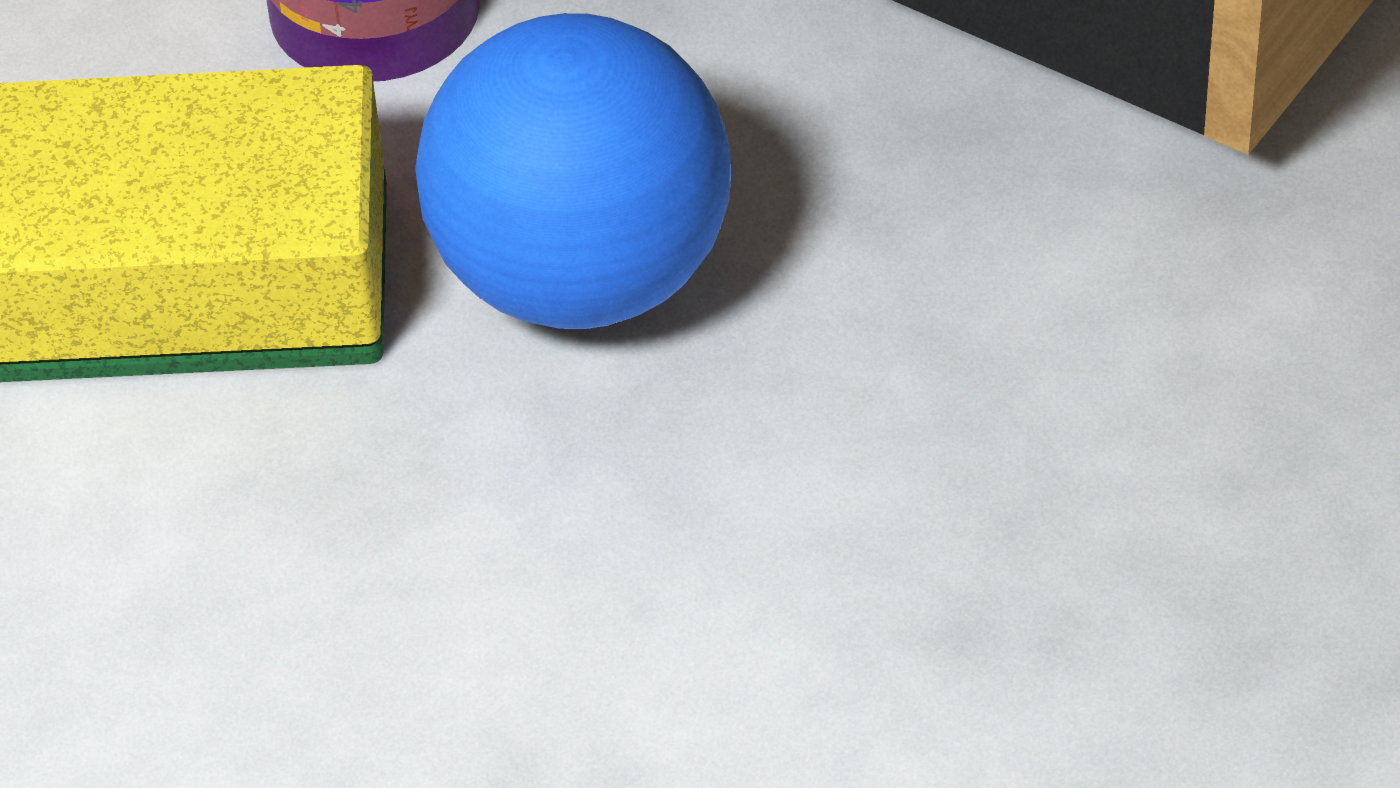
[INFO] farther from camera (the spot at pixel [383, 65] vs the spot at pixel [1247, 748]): spot at pixel [383, 65]
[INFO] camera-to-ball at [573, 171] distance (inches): 36.7
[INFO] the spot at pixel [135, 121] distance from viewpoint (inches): 38.6
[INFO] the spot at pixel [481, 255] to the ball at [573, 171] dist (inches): 1.2
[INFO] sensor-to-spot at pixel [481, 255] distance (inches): 37.3
